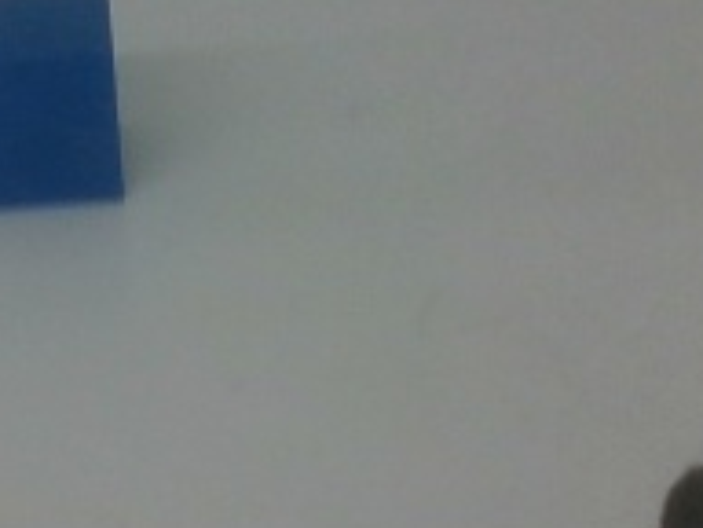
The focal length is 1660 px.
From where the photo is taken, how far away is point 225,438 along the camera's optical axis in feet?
1.31

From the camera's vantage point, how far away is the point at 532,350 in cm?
43.1

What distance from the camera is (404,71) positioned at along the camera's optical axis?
567 mm

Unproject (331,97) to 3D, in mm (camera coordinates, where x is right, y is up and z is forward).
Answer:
(-6, 55, 549)

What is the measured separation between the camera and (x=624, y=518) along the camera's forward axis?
1.238 ft

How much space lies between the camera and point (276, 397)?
1.352 feet

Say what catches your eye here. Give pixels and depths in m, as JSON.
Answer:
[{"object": "blue cube", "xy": [38, 97], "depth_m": 0.464}]

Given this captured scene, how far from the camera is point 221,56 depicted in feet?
1.89

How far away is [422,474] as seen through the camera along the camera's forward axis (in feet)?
1.27

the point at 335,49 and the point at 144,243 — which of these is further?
the point at 335,49

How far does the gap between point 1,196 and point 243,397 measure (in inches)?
4.59

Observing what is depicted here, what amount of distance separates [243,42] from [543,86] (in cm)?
10.7

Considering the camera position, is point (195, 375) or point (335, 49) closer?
point (195, 375)

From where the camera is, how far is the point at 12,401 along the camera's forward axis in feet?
1.34

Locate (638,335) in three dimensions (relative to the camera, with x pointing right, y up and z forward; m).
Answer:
(0.071, -0.018, 0.435)

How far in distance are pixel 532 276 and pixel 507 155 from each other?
67 millimetres

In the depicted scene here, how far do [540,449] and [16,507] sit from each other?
122 mm
